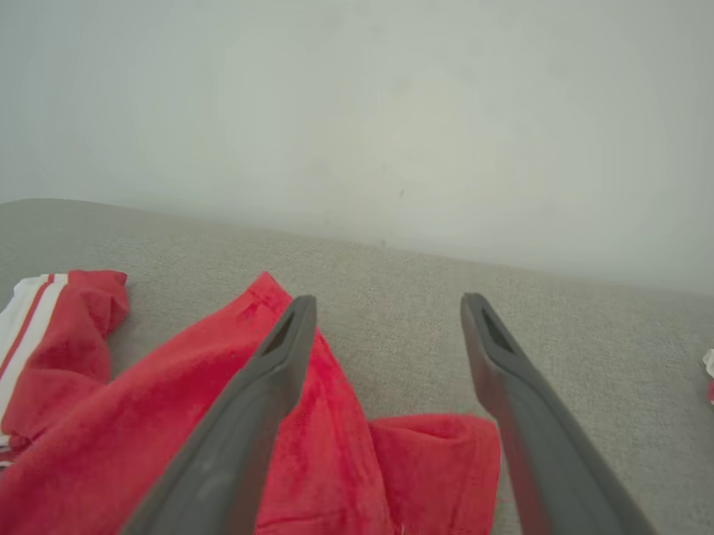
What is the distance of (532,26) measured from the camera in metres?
0.346

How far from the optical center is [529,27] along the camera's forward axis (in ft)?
1.140

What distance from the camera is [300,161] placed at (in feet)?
1.719

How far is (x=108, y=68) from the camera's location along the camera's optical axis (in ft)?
1.862

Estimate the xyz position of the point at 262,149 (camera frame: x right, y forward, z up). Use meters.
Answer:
(-0.129, 0.540, 0.163)

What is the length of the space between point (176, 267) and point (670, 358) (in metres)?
0.441

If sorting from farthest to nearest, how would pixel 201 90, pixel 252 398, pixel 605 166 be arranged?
pixel 201 90 → pixel 605 166 → pixel 252 398

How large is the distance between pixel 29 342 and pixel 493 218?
448 millimetres

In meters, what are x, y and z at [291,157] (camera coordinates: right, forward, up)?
(-0.088, 0.528, 0.150)

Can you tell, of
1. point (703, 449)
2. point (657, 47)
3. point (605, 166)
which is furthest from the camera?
point (605, 166)

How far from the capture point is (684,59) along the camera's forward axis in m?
0.307

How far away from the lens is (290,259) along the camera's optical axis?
390 millimetres

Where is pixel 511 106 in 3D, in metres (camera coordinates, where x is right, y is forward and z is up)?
(0.167, 0.387, 0.174)

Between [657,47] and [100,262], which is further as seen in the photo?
[100,262]

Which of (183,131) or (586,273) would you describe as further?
(183,131)

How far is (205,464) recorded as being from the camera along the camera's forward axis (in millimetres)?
62

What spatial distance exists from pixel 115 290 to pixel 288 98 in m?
0.304

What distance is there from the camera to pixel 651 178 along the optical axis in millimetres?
363

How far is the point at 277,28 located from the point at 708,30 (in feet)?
1.420

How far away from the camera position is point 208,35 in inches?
19.01

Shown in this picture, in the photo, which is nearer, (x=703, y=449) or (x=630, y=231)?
(x=703, y=449)

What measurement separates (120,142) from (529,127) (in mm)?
615

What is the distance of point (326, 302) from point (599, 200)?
333 millimetres
